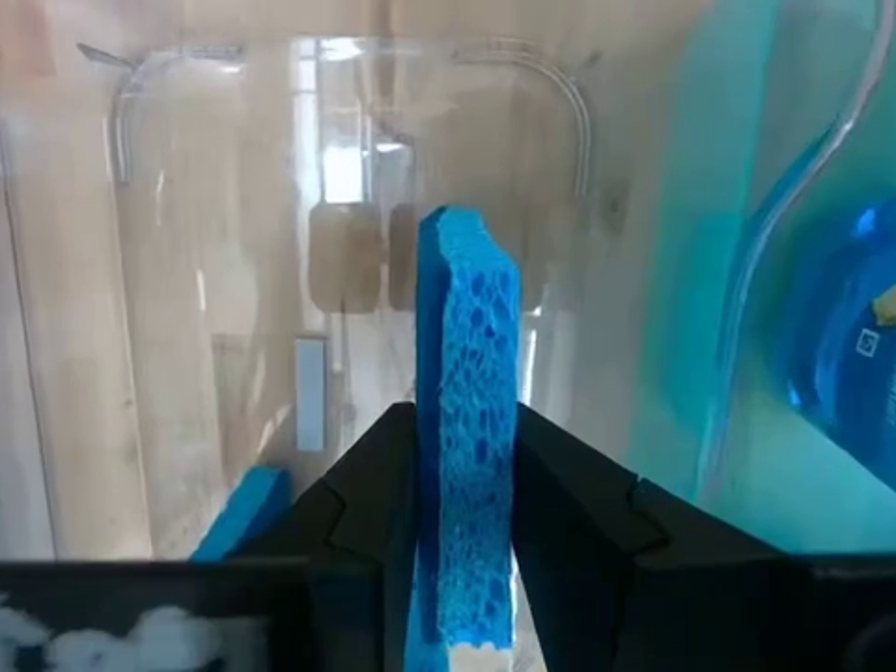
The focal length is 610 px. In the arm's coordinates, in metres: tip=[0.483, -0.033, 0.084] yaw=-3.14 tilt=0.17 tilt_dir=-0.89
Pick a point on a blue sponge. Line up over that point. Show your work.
Blue sponge: at (462, 374)
Where the gripper would land: (472, 435)
Offset right in the image ≈ -0.002 m
Offset up in the image ≈ 0.018 m
Image right, in the arm's axes = (cos(yaw), sin(yaw)) = (cos(-3.14), sin(-3.14)) = (-1.000, -0.002)
Image up, in the arm's axes = (-sin(yaw), cos(yaw)) = (0.002, -1.000)
Move = offset right × image right + offset up × image up = -0.002 × (-1.000, -0.002) + 0.018 × (0.002, -1.000) = (0.002, -0.018) m
New position = tip + move = (0.483, -0.033) + (0.002, -0.018) = (0.485, -0.051) m
Distance to move = √(0.002² + (-0.018)²) = 0.018 m
Lined up before the move (within 0.02 m)? 0.018 < 0.02, so yes
